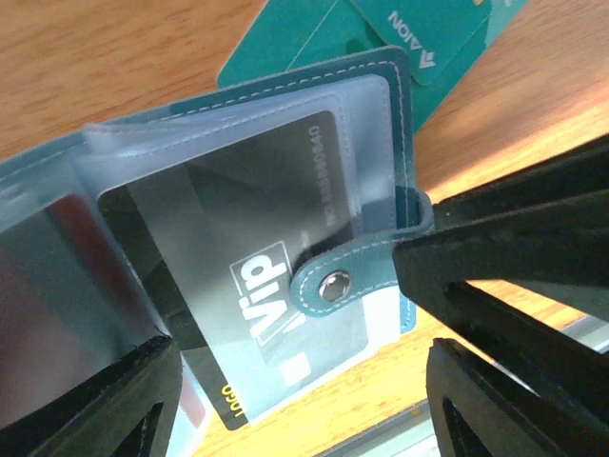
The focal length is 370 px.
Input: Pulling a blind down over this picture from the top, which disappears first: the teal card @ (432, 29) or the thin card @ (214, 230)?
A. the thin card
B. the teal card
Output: B. the teal card
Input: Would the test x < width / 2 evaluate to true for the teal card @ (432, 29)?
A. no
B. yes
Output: A. no
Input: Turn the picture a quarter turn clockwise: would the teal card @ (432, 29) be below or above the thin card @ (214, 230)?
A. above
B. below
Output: B. below
